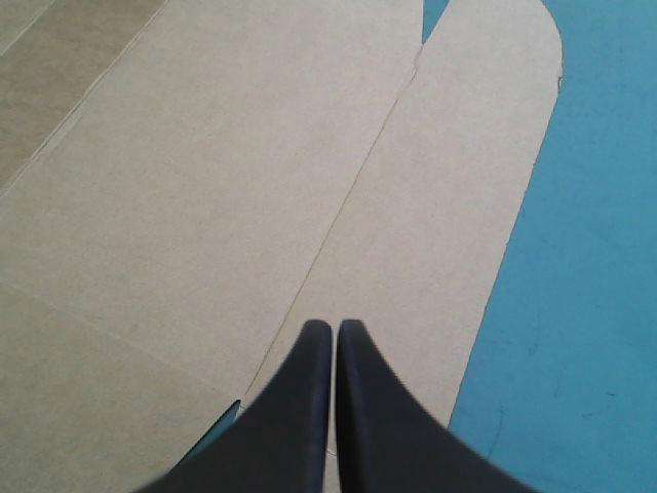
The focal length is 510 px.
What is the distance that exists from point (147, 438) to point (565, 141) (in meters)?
0.305

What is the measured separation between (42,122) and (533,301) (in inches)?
12.96

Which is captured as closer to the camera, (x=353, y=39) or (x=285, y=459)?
(x=285, y=459)

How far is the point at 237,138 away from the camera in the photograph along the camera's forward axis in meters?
0.337

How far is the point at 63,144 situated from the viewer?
33.3cm

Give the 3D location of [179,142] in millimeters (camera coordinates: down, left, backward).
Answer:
(-53, 97, -335)

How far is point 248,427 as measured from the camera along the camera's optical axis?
75mm

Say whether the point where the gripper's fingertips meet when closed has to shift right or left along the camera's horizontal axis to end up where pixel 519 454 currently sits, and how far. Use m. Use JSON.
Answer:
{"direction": "right", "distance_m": 0.093}

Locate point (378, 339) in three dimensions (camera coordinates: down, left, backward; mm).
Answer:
(64, -28, -276)

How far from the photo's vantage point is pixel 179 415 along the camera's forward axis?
258mm

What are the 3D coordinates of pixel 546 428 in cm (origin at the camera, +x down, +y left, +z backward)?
(10.3, -11.0, -25.7)

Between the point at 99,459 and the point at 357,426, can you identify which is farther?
the point at 99,459

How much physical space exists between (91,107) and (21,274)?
0.122m

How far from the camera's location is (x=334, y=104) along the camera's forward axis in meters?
0.351

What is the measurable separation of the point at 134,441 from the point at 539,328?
0.718 ft

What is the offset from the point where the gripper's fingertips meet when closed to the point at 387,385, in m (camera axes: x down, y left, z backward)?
(-0.004, -0.009, 0.033)

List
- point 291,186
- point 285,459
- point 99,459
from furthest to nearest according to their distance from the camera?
point 291,186 > point 99,459 > point 285,459

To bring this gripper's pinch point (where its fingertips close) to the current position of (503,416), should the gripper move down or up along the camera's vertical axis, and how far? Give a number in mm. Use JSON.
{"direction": "down", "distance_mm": 66}

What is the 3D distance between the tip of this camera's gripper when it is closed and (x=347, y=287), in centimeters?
16.8

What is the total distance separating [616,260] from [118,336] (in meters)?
0.285

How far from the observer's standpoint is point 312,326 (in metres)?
0.115

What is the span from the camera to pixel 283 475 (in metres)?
0.062

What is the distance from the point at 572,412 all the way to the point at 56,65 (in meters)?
0.393

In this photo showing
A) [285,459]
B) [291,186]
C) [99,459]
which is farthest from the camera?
[291,186]

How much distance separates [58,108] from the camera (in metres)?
0.346

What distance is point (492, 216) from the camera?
31.1 centimetres

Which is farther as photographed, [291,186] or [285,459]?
[291,186]
